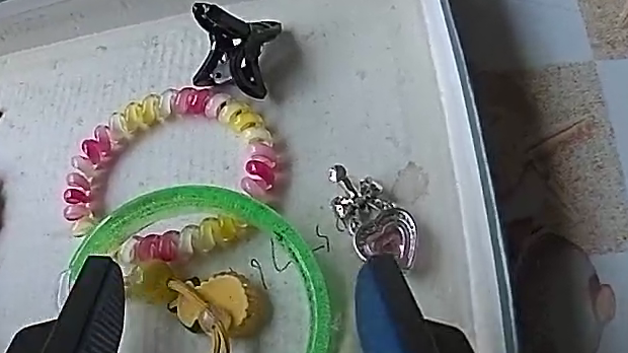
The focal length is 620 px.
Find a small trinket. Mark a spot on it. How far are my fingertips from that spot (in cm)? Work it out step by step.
Where the fingertips would meet: pixel (242, 288), depth: about 12.9 cm
Small trinket: pixel (233, 40), depth: about 20.2 cm
Ahead = object depth - fingertip depth = 20.2 - 12.9 = 7.3 cm
Right of the fingertips: about -0.2 cm
Down from the fingertips: about -6.1 cm
Straight-line distance = sqrt(ahead^2 + right^2 + down^2) = sqrt(7.3^2 + (-0.2)^2 + (-6.1)^2) = 9.5 cm
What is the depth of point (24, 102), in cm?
24.6
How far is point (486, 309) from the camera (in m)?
0.148
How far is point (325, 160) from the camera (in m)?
0.191
